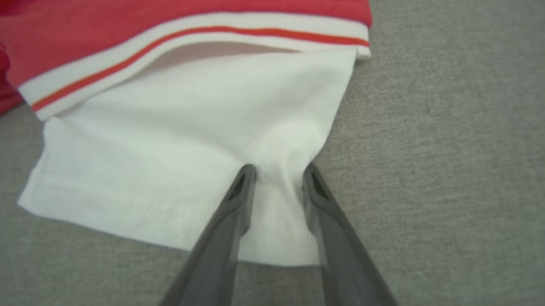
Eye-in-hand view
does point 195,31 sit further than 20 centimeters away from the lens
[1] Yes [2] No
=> 2
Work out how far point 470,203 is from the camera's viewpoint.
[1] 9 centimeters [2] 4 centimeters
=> 1
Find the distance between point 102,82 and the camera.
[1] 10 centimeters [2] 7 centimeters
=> 1
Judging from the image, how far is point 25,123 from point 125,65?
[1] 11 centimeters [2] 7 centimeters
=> 2
